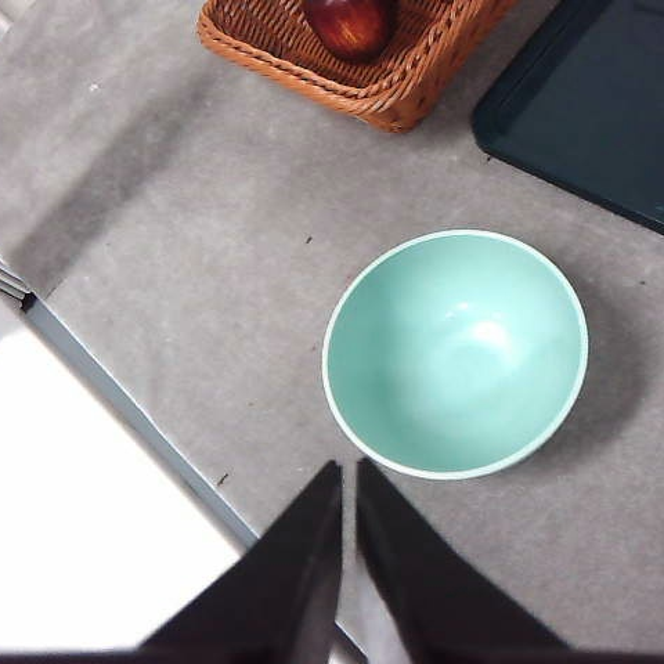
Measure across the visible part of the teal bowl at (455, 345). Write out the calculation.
Physical span: about 12.1 cm
Edges: (323, 354), (587, 354)
Span in the image = 587 - 323 = 264 px
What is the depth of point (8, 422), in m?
0.44
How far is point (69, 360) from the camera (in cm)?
44.3
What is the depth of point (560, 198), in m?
0.35
